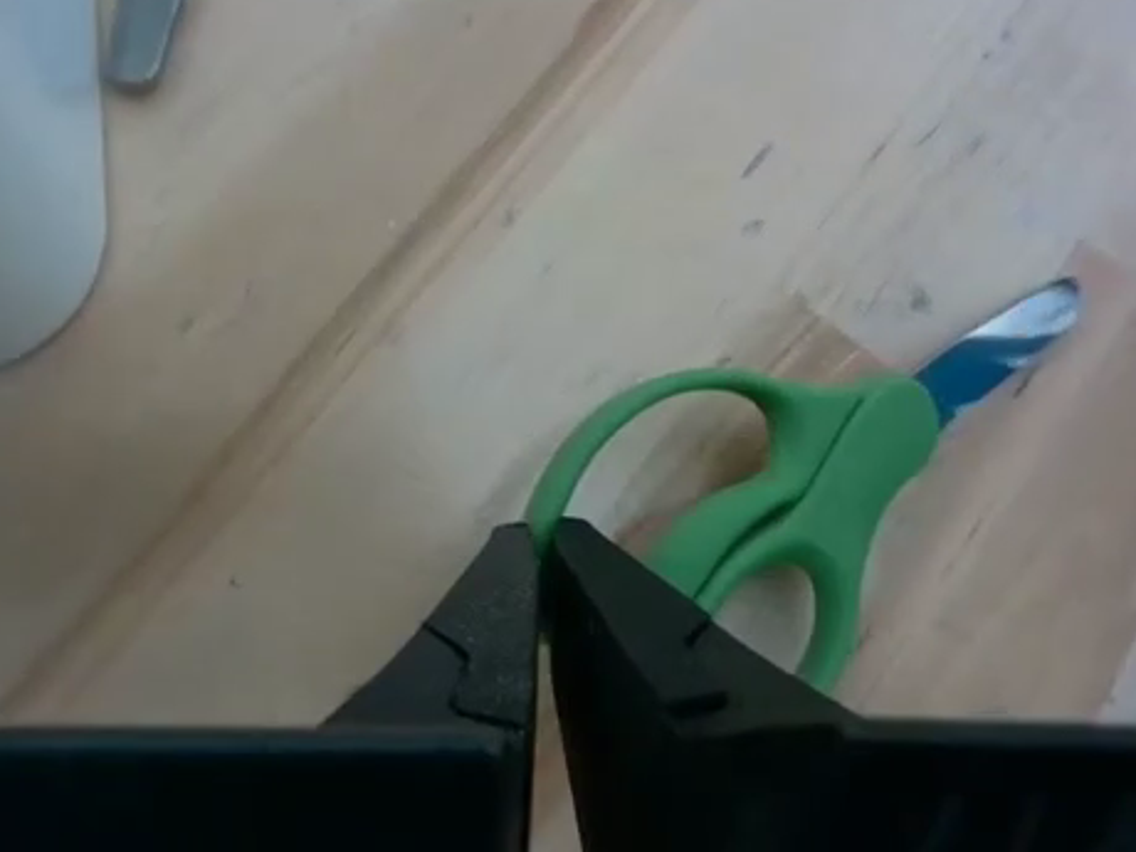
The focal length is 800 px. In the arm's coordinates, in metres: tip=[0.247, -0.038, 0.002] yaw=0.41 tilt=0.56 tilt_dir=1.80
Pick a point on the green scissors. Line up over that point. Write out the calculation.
Green scissors: at (853, 433)
Going straight down, the gripper lands at: (514, 558)
Error right in the image ≈ 0.052 m
Error up in the image ≈ 0.019 m
Image right, in the arm's axes = (cos(yaw), sin(yaw)) = (cos(0.41), sin(0.41)) = (0.917, 0.399)
Image up, in the arm's axes = (-sin(yaw), cos(yaw)) = (-0.399, 0.917)
Move = error right × image right + error up × image up = 0.052 × (0.917, 0.399) + 0.019 × (-0.399, 0.917) = (0.040, 0.038) m
Target = tip + move = (0.247, -0.038) + (0.040, 0.038) = (0.287, 0.000) m
Length of the move = √(0.040² + 0.038²) = 0.055 m
Already lined up (within 0.02 m)? 0.055 ≥ 0.02, so no
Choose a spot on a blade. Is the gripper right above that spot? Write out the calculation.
Blade: at (1001, 349)
Going straight down, the gripper lands at: (514, 558)
Error right in the image ≈ 0.089 m
Error up in the image ≈ 0.036 m
Image right, in the arm's axes = (cos(yaw), sin(yaw)) = (cos(0.41), sin(0.41)) = (0.917, 0.399)
Image up, in the arm's axes = (-sin(yaw), cos(yaw)) = (-0.399, 0.917)
Move = error right × image right + error up × image up = 0.089 × (0.917, 0.399) + 0.036 × (-0.399, 0.917) = (0.067, 0.069) m
Target = tip + move = (0.247, -0.038) + (0.067, 0.069) = (0.314, 0.031) m
Length of the move = √(0.067² + 0.069²) = 0.096 m
Lined up (within 0.02 m)? 0.096 ≥ 0.02, so no
